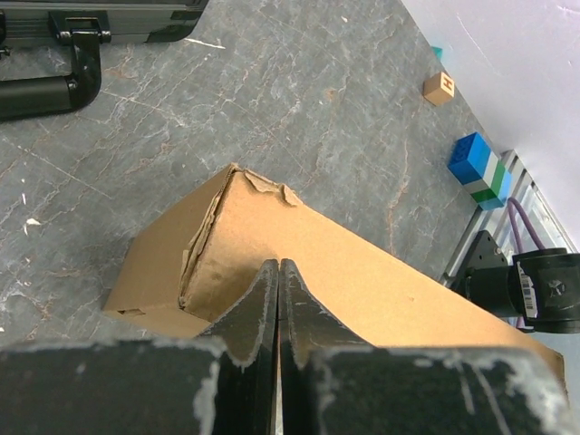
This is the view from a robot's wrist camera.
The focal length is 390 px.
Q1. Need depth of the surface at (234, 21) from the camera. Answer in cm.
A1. ~40.6 centimeters.

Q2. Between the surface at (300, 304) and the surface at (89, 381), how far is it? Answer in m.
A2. ~0.070 meters.

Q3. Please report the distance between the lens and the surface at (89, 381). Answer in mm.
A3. ~31 millimeters.

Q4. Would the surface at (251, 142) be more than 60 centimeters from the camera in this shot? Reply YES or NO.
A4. NO.

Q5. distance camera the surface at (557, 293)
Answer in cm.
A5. ~39.7 centimeters.

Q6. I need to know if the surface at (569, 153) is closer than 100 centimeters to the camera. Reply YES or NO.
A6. YES.

